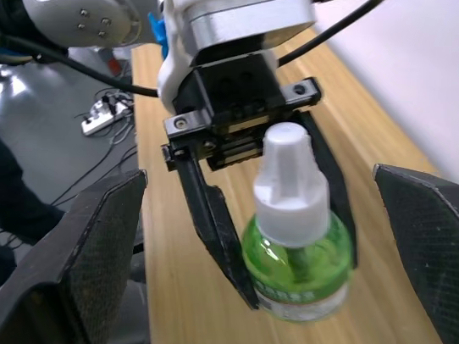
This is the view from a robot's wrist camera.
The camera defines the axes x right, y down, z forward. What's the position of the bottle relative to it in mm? (23, 36, 115)
